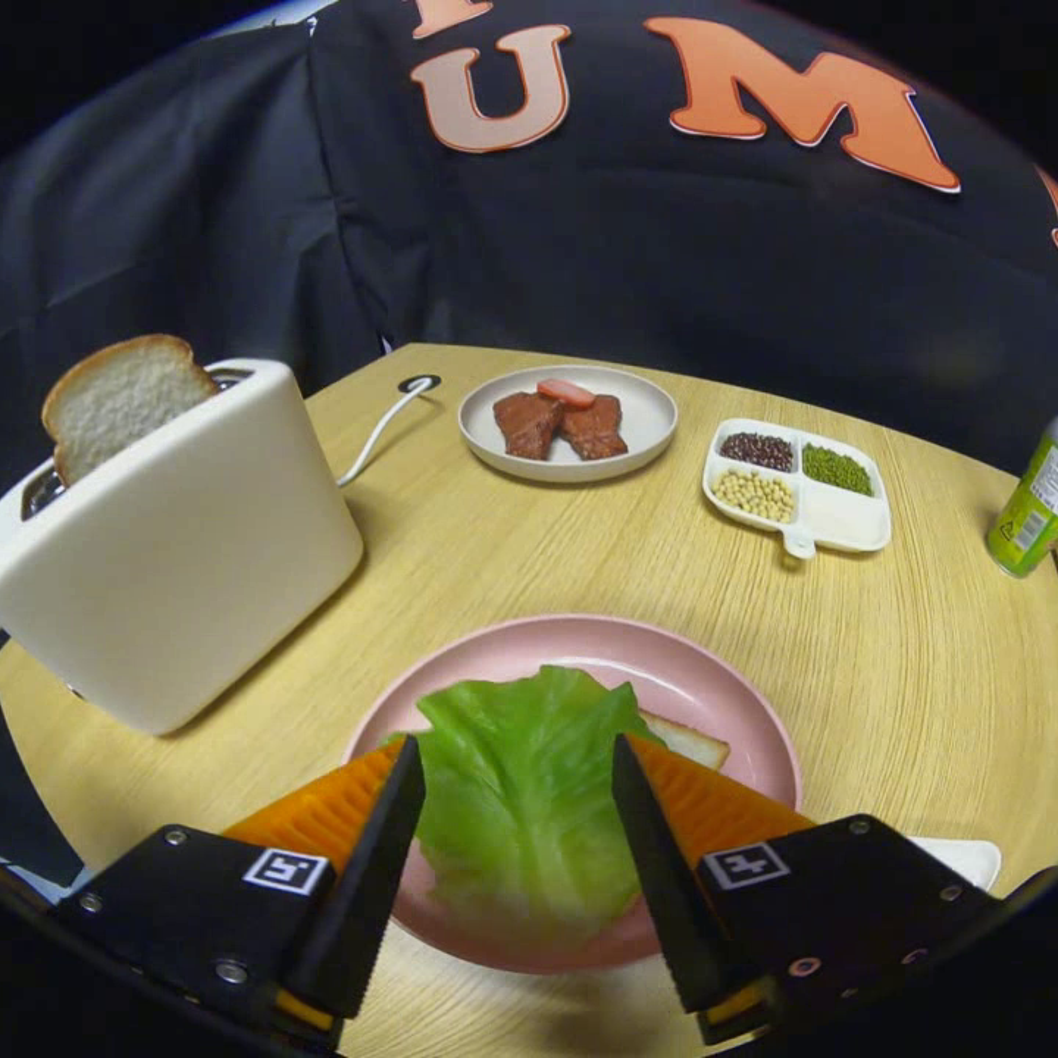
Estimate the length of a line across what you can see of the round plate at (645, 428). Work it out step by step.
Physical size ≈ 20.8 cm
Opposite edges: (460, 423), (675, 423)
Apparent size = 675 − 460 = 215 px
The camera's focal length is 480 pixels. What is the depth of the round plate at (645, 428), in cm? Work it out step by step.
Distance from the camera = focal length × physical size ÷ apparent size = 480 × 20.8 ÷ 215 = 46.4 cm
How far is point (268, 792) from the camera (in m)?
0.203
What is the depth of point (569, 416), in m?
0.439
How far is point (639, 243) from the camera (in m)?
0.537
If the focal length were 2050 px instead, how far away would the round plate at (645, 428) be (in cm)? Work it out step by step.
Distance from the camera = focal length × physical size ÷ apparent size = 2050 × 20.8 ÷ 215 = 198.3 cm
